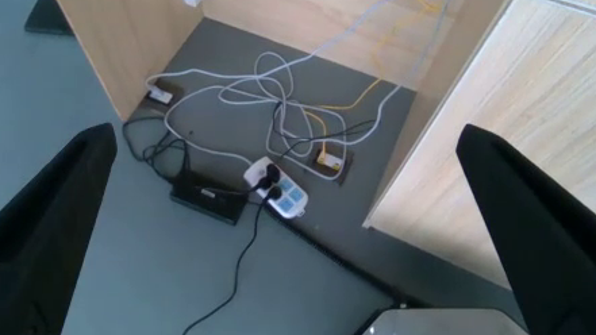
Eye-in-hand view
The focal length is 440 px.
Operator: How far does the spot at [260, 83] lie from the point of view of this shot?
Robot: 1.25 m
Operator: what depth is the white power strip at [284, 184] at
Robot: 1.13 m
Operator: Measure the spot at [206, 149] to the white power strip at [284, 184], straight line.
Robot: 0.23 m
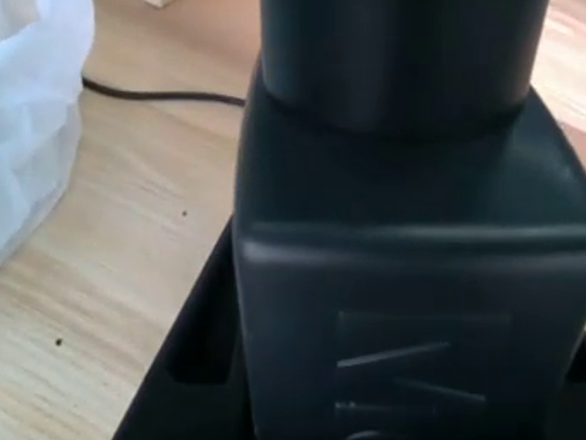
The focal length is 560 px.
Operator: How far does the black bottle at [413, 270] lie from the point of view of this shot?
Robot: 0.05 m
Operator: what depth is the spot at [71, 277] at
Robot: 0.27 m
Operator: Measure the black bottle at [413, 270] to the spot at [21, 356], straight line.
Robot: 0.23 m
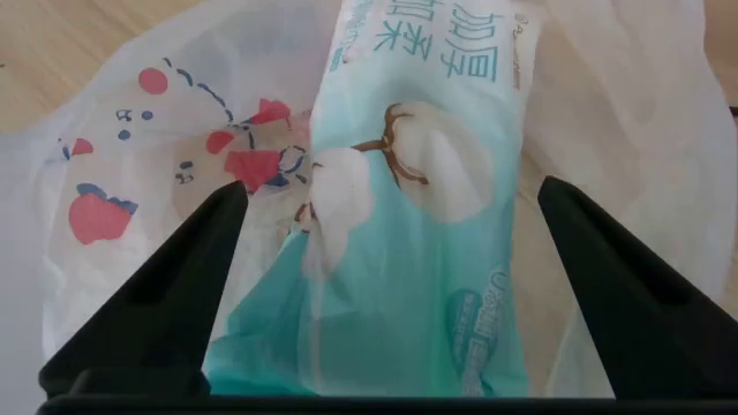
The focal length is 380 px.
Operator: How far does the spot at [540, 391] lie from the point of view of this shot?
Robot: 0.16 m
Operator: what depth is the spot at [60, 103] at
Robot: 0.23 m
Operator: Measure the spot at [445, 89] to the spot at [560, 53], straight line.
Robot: 0.11 m
